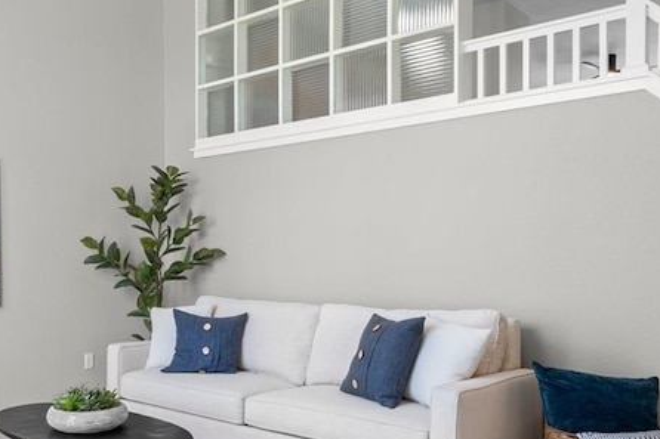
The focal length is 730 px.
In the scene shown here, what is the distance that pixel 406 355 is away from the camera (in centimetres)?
352

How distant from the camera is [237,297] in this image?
207 inches

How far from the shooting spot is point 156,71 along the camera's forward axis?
5.90 m

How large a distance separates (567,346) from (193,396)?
77.5 inches

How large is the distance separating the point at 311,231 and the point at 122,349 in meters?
1.46

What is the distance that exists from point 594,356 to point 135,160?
3.60m

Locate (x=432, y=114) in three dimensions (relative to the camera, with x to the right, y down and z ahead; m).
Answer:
(0.57, -0.59, 4.37)

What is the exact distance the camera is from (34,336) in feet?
15.8

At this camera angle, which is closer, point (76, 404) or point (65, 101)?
point (76, 404)

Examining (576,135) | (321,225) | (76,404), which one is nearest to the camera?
(76,404)

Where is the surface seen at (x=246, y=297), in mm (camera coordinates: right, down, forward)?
(-619, 576, 5235)

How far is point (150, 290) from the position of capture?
537 cm

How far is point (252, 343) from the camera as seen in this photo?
438 centimetres

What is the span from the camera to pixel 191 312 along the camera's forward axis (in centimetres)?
453

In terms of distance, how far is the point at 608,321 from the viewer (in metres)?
3.72

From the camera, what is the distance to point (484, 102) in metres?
4.18

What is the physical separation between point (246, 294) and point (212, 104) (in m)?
1.53

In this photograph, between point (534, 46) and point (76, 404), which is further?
point (534, 46)

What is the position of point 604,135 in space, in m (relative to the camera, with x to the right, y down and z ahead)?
(1.32, -0.39, 3.78)

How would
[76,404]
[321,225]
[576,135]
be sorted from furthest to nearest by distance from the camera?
[321,225], [576,135], [76,404]

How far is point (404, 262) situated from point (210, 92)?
2.23 m

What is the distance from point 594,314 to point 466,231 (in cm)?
81
